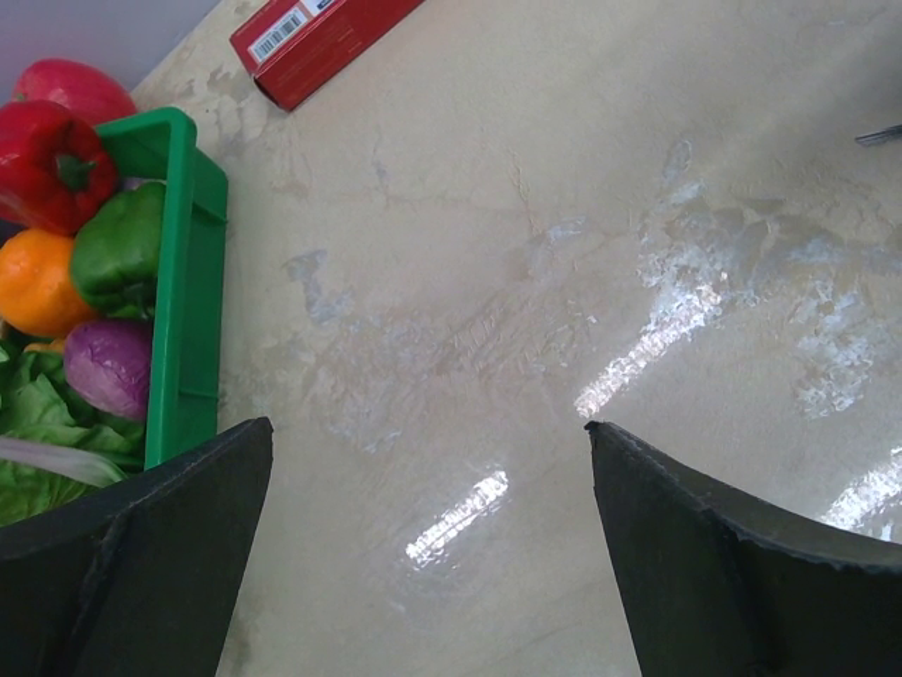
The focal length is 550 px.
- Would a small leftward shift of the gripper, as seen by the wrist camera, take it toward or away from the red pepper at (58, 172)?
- toward
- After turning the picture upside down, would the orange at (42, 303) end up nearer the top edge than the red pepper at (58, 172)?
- yes
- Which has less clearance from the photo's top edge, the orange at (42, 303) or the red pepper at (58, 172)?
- the red pepper
